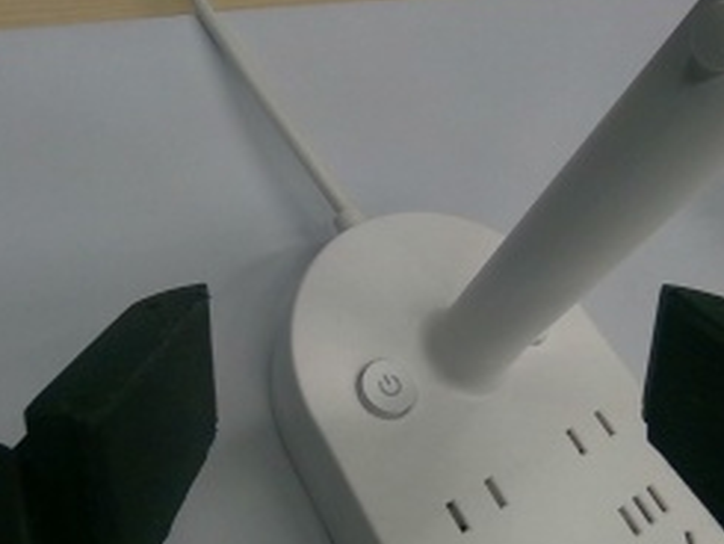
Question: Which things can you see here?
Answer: A white power strip-like base with a post, a button and slots, a white cord, a pale surface and two dark gripper fingers.

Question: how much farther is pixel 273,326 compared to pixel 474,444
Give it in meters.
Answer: 0.04 meters, approximately.

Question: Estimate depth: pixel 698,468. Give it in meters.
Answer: Roughly 0.09 meters from the viewpoint.

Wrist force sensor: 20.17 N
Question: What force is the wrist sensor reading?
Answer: 20.17 N

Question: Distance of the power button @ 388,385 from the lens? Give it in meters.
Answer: The depth is 0.17 meters.

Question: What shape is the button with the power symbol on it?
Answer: Round

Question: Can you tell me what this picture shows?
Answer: A white device with a power button, outlet slots and a slanted post sits on a pale surface between two dark gripper fingers.

